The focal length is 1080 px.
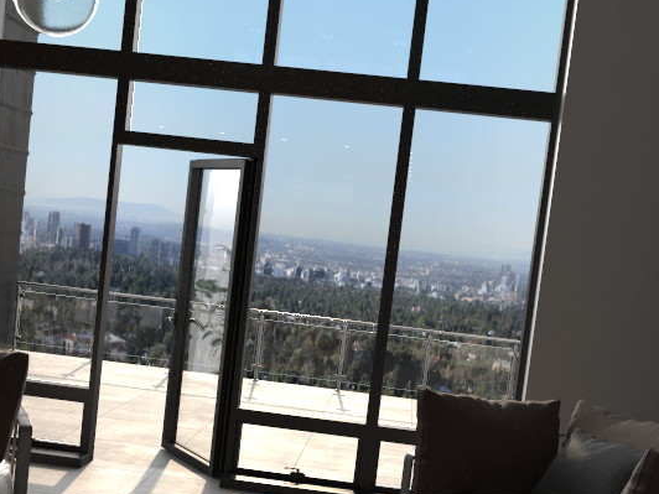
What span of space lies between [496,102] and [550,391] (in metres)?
1.70

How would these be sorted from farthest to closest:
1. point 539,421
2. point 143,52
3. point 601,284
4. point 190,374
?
point 190,374
point 143,52
point 601,284
point 539,421

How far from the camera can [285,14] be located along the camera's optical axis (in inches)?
260

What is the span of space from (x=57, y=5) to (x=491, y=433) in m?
3.00

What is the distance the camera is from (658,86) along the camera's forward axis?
243 inches

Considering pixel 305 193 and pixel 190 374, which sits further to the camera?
pixel 190 374

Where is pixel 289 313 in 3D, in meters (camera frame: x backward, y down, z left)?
(-6.58, 0.41, 0.25)

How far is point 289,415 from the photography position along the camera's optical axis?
648cm

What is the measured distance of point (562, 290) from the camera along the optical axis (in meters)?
6.20

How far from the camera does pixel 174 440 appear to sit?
7.23 m

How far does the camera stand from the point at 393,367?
6.54 metres

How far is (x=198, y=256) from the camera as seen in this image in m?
7.15

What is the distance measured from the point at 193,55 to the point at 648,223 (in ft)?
9.31

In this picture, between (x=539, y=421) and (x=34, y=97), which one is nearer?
(x=539, y=421)

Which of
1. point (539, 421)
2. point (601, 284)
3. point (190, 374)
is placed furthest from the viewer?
point (190, 374)

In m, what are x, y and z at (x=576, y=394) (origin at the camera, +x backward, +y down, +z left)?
(-6.20, 0.84, -1.41)

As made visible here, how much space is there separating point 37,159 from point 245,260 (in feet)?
4.72

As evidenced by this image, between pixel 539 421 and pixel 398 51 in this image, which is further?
pixel 398 51

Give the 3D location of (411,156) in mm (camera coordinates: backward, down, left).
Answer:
(-6534, -531, -487)

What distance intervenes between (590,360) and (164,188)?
19.0 metres

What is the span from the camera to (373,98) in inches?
254

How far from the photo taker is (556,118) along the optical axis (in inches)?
251

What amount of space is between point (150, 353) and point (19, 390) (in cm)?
662
